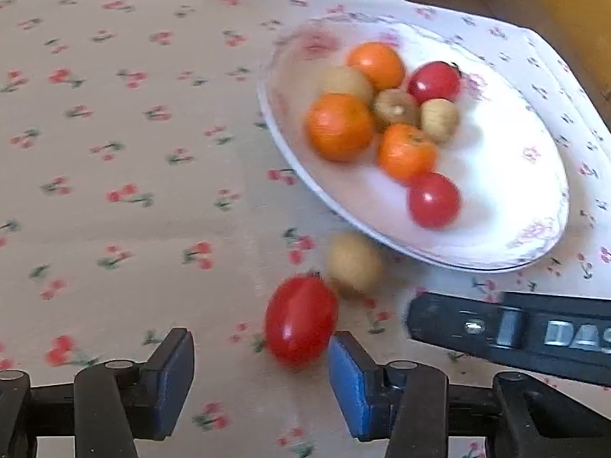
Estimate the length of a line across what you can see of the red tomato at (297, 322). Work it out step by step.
Real size ≈ 3.5 cm
Edge pixels: (280, 359), (320, 278)
Size in the image = √((320 − 280)² + (359 − 278)²) = 90 px
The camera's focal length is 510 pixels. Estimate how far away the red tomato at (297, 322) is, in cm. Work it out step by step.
Distance from the camera = focal length × real size ÷ size in the image = 510 × 3.5 ÷ 90 = 19.8 cm
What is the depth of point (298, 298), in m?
0.189
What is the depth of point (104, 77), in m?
0.260
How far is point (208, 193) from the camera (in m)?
0.234
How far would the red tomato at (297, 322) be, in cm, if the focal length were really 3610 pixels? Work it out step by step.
Distance from the camera = focal length × real size ÷ size in the image = 3610 × 3.5 ÷ 90 = 140.4 cm
